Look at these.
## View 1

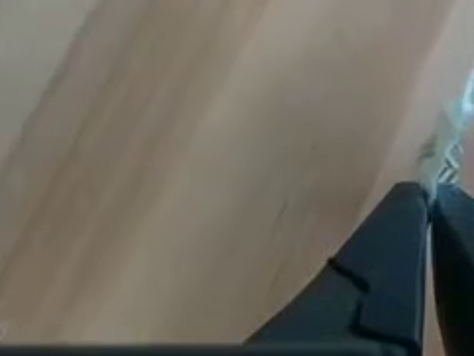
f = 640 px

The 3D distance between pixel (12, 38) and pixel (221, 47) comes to 4.2 cm.
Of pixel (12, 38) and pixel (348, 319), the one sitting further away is pixel (12, 38).
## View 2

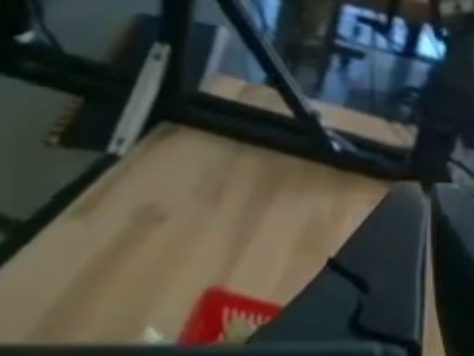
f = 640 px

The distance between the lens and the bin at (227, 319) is 54.6 cm.
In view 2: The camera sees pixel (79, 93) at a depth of 92.1 cm.
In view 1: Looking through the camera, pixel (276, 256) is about 15.1 cm away.
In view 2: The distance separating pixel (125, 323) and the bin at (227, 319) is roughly 9.4 cm.
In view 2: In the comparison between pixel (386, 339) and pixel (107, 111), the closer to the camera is pixel (386, 339).
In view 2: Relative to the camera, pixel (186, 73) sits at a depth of 86.0 cm.
